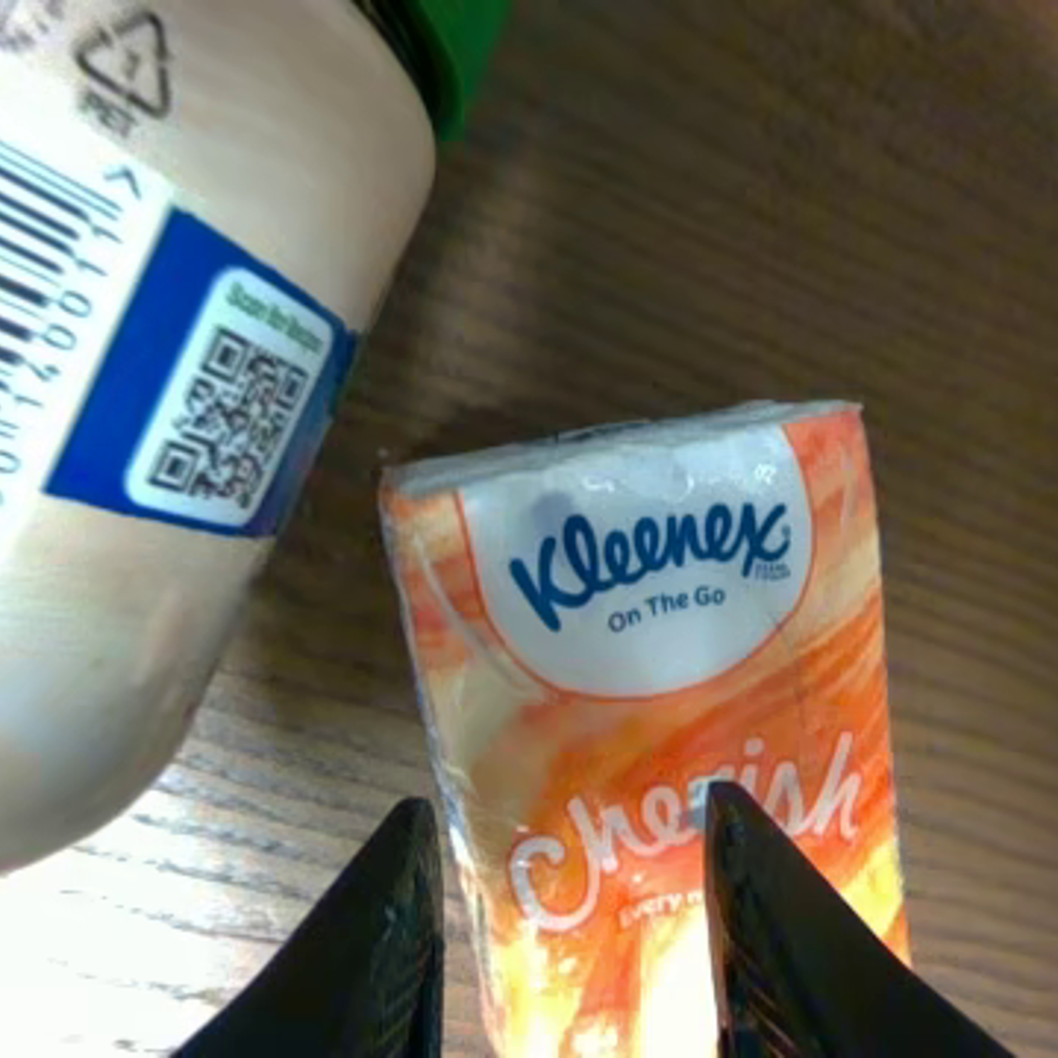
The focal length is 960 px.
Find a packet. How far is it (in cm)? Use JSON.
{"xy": [633, 562], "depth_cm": 9.0}
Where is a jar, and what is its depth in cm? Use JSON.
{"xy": [19, 221], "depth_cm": 4.6}
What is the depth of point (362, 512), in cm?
11.6
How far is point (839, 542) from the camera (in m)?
0.098
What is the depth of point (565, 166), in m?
0.117
